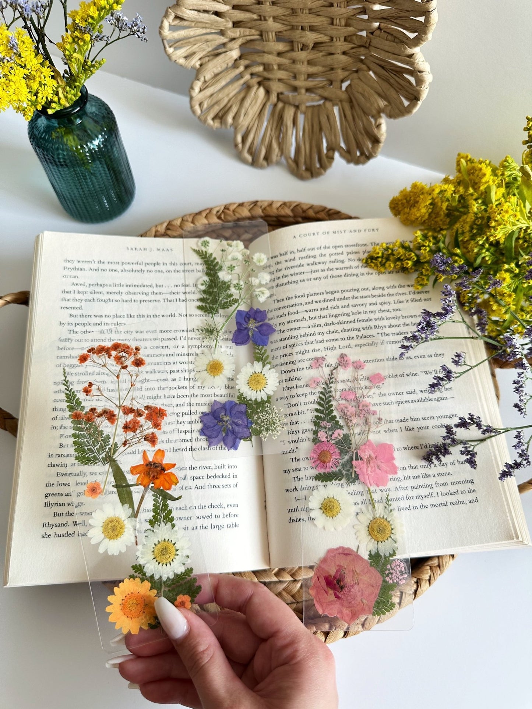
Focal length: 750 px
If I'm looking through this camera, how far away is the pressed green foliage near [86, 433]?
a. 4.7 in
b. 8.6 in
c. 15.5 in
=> c
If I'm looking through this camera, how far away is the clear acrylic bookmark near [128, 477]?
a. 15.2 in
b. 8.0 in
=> a
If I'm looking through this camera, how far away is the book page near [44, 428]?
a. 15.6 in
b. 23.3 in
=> a
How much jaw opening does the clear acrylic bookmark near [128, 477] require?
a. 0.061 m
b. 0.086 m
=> a
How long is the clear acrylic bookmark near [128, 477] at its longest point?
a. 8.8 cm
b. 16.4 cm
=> b
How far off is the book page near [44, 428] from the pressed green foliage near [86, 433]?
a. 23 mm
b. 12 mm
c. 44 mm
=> a
